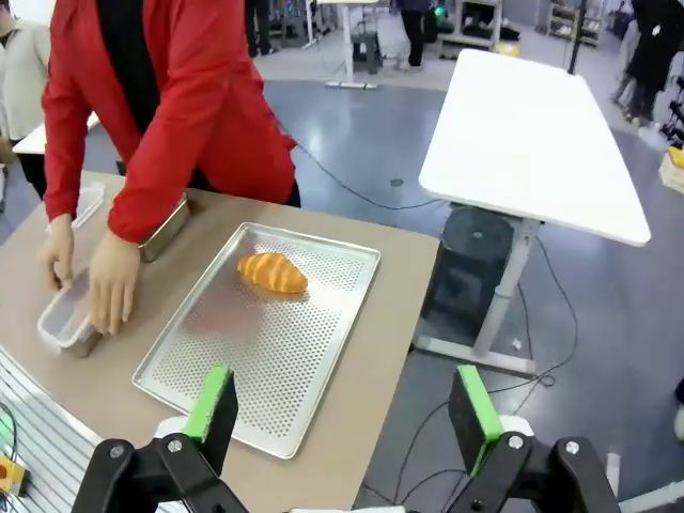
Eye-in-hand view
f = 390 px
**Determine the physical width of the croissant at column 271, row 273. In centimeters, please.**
7.2 cm

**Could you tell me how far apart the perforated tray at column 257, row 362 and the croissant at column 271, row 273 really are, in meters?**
0.158 m

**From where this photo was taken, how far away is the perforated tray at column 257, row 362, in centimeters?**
59.0 cm

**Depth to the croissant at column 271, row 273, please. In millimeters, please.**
661 mm

